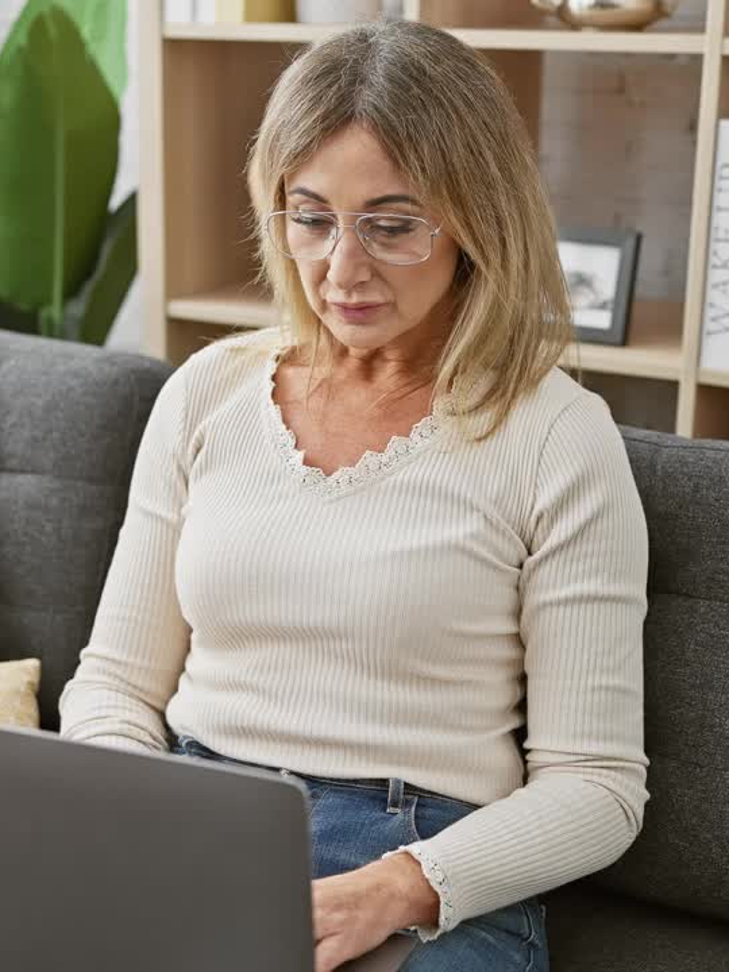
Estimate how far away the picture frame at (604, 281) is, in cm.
227.0
